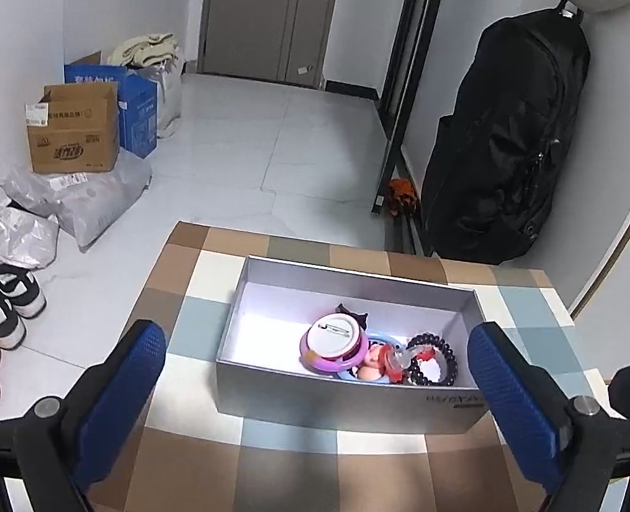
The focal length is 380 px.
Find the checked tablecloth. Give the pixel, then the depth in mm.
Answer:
[290,483], 206 mm

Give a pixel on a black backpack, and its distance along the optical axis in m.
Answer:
(507, 134), 0.474 m

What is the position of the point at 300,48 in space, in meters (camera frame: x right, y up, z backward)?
(-0.092, 1.328, -2.198)

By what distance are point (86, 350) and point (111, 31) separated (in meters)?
1.260

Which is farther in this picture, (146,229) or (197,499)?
(146,229)

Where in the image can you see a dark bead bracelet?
(433, 360)

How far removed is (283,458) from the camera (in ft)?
0.716

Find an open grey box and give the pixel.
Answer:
(254,358)

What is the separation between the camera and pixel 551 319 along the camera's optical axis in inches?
14.02

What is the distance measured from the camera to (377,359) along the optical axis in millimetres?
267

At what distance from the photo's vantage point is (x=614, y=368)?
1.907 ft

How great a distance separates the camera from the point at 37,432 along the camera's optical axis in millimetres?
56

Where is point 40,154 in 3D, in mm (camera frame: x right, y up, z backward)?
(-773, 266, -845)

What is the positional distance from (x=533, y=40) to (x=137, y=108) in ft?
3.834

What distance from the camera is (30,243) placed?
30.34 inches

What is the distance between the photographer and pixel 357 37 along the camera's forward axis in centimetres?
213.7

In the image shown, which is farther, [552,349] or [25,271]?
[25,271]

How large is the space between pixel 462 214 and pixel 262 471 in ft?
1.659

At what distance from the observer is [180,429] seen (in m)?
0.218

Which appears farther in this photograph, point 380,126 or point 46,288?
point 380,126

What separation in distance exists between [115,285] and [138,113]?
0.643m
